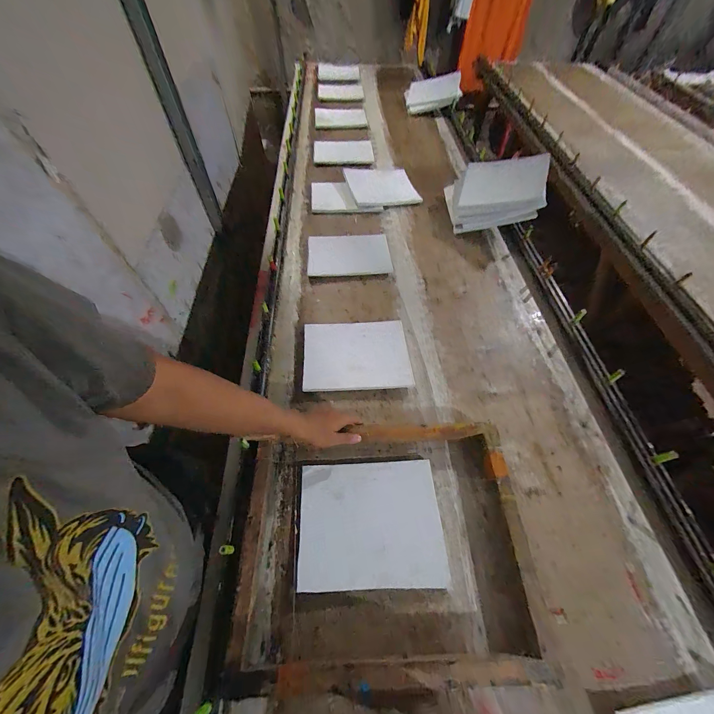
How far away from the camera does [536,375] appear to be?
769mm

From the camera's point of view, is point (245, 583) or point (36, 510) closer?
point (36, 510)

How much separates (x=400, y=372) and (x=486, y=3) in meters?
2.358

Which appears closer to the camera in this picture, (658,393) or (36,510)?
(36,510)

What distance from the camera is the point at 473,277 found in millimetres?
964

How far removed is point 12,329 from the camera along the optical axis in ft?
0.737

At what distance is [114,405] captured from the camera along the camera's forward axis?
326 mm

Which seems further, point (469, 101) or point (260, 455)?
point (469, 101)

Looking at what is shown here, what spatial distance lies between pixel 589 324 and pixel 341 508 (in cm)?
135.3

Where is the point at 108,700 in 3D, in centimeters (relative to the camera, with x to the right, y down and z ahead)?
(-23.6, 32.5, 28.6)

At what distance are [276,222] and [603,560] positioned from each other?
46.78 inches

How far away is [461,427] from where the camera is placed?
64.4 centimetres

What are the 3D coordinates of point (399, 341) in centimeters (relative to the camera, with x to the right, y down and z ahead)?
(11.3, -4.1, 80.4)

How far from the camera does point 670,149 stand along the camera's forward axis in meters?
1.270

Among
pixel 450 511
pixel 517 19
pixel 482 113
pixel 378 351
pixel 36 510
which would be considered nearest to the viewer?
pixel 36 510

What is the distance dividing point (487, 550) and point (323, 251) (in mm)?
876

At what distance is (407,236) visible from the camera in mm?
1050

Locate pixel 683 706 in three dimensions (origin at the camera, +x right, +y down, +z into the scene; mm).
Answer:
(482, 516, 444)

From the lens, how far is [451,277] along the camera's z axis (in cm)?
99.3

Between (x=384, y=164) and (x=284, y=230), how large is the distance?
53.4 cm

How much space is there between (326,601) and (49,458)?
479 millimetres

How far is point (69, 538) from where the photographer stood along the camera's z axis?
0.251 m

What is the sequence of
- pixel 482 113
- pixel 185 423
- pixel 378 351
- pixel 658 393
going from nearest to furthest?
pixel 185 423
pixel 378 351
pixel 658 393
pixel 482 113
